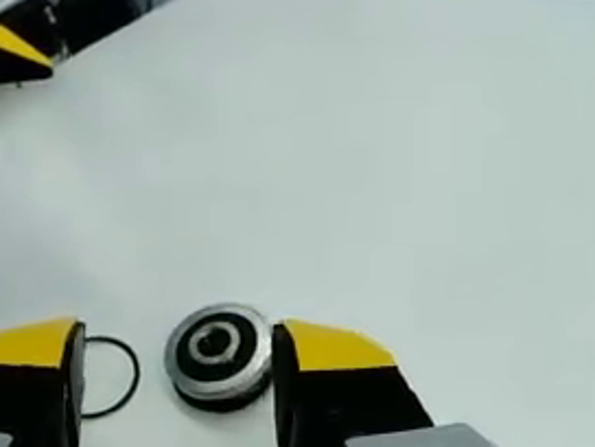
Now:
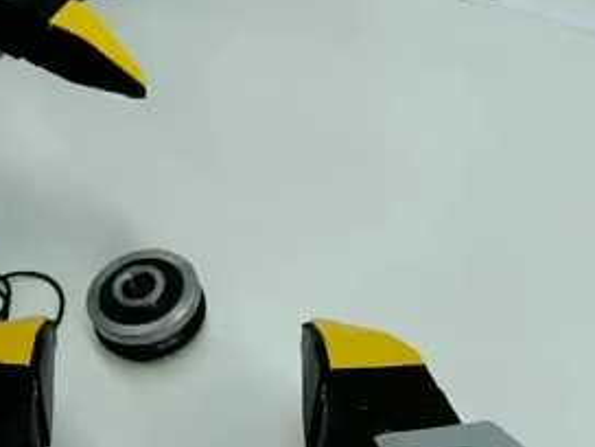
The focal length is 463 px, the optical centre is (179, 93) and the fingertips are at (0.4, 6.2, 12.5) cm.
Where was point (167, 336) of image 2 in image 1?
[249, 387]
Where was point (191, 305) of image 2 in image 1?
[266, 354]
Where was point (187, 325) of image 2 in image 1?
[264, 373]
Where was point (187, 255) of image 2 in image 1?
[251, 303]
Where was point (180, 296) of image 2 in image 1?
[255, 348]
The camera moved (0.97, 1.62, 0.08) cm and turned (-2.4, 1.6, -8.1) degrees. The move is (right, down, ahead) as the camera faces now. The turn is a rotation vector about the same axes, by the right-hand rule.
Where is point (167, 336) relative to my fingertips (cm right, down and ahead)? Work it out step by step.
Same point in image 1: (249, 387)
Lens distortion: too large to triangulate
Estimated depth ≈ 13.8 cm
Right of the camera ≈ -0.4 cm
Down from the camera ≈ 8.0 cm
Offset = (right, down, depth) − fingertips = (-0.4, 8.0, 13.8) − (0.4, 6.2, 12.5) = (-0.8, 1.8, 1.3) cm
Between the fingers? maybe
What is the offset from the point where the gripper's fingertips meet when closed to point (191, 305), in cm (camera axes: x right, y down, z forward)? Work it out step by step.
Same point in image 1: (266, 354)
Lens distortion: too large to triangulate
Estimated depth ≈ 14.5 cm
Right of the camera ≈ 0.4 cm
Down from the camera ≈ 7.1 cm
Offset = (right, down, depth) − fingertips = (0.4, 7.1, 14.5) − (0.4, 6.2, 12.5) = (0.0, 0.9, 2.0) cm
Between the fingers? no
